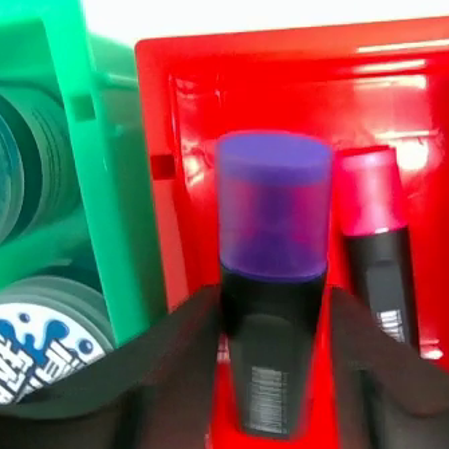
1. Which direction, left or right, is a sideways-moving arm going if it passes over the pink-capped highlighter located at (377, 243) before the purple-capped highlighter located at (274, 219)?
left
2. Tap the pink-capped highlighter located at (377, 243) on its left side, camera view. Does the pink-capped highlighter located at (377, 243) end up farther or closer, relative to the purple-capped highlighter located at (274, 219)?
farther
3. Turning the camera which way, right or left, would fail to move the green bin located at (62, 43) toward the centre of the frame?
right
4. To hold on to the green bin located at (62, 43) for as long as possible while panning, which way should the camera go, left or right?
left
